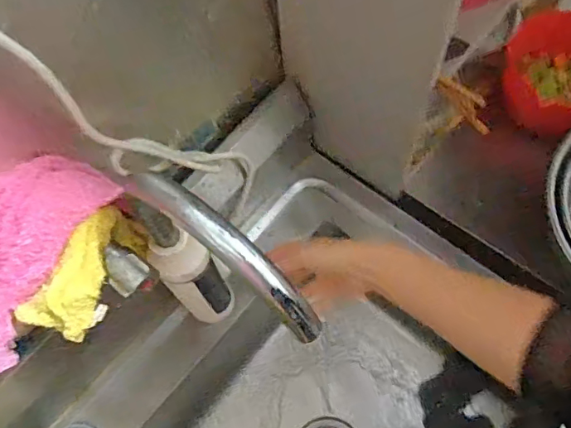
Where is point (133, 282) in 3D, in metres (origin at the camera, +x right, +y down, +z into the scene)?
(-0.116, 0.055, 0.392)

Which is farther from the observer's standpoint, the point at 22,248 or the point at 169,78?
the point at 169,78

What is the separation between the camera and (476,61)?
0.68 m

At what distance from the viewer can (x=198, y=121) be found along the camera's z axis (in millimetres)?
609

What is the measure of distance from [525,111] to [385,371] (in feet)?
1.42

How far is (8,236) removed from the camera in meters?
0.39

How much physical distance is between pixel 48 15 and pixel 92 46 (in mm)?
46

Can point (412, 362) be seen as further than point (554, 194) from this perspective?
Yes

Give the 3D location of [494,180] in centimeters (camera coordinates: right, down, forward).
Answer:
(28.8, -4.3, 67.5)

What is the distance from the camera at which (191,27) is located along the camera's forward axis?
22.61 inches

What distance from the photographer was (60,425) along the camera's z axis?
58.4 centimetres

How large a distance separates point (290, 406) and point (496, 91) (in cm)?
54.4

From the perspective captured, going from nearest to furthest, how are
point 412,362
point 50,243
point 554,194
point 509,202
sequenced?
point 50,243
point 554,194
point 509,202
point 412,362

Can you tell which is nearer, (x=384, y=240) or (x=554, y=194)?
(x=554, y=194)

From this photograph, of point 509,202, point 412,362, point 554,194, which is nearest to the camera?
point 554,194

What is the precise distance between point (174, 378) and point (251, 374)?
15.0 centimetres

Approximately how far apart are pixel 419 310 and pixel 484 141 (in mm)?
345

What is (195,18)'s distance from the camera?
1.875ft

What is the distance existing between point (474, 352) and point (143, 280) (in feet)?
0.91

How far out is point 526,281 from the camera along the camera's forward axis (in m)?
0.62

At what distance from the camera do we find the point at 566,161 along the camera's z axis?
0.57 metres

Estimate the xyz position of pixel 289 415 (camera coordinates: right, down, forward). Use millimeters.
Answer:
(8, 312, 745)

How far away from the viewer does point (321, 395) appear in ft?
2.47
